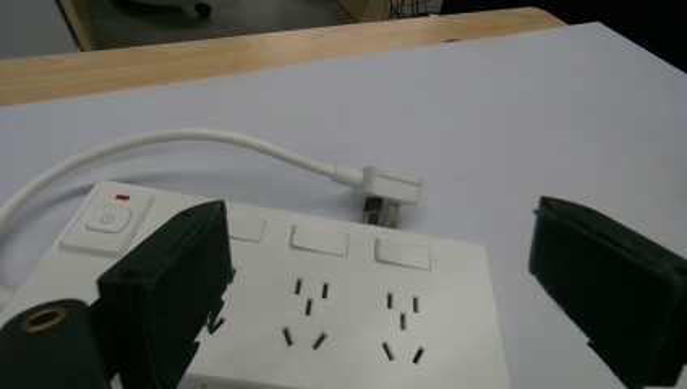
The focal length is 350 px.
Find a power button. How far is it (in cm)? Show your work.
Location: (107, 218)
Edges: (88, 216), (129, 221)
Size in the image = √((129 − 88)² + (221 − 216)²) = 41 px
Actual size ≈ 1.9 cm
Depth = focal length × actual size / size in the image = 350 × 1.9 / 41 = 16.2 cm
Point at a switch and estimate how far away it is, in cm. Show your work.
Location: (397, 253)
Edges: (374, 248), (430, 259)
Size in the image = √((430 − 374)² + (259 − 248)²) = 57 px
Actual size ≈ 3.0 cm
Depth = focal length × actual size / size in the image = 350 × 3.0 / 57 = 18.4 cm
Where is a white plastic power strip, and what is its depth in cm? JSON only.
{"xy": [358, 310], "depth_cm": 16.3}
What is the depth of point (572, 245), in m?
0.08
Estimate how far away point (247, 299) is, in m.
0.16
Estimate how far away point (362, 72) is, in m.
0.33
